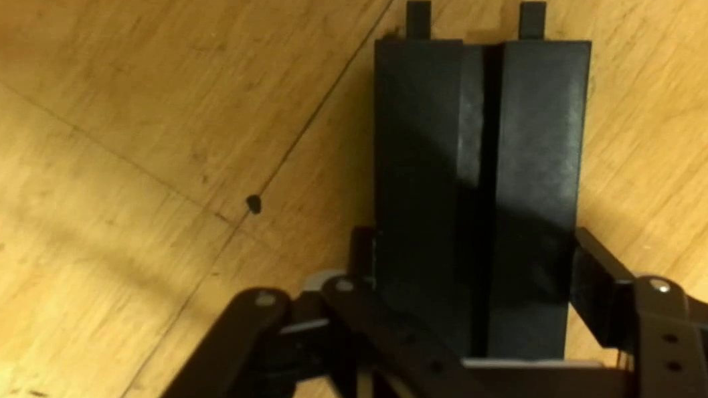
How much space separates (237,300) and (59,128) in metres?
0.094

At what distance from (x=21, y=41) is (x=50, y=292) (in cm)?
8.2

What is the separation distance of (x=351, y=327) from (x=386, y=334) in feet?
0.036

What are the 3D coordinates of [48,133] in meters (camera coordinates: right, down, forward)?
(-0.098, -0.021, 0.162)

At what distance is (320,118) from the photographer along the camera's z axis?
0.164m

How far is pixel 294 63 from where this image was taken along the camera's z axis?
16.0cm

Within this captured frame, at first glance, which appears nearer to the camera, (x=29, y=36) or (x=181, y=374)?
(x=181, y=374)

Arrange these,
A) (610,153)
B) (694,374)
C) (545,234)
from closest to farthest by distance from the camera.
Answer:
(694,374) → (545,234) → (610,153)

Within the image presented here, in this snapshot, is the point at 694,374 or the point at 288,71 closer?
the point at 694,374

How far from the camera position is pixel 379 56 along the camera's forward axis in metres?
0.138

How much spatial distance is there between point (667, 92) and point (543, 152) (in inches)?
2.53

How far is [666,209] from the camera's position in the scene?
175 millimetres

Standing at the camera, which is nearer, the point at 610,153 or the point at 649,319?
the point at 649,319

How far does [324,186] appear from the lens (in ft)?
0.554

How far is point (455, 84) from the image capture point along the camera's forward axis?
0.138 meters

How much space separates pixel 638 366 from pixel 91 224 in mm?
162

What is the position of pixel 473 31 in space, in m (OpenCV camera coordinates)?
(0.040, -0.056, 0.160)

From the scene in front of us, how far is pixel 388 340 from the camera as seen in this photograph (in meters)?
0.094

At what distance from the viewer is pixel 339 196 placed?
170 millimetres

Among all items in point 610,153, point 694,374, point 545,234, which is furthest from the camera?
point 610,153

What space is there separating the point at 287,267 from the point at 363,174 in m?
0.042

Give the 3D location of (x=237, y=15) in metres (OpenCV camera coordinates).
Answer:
(-0.037, -0.059, 0.157)

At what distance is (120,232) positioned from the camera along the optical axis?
0.169m
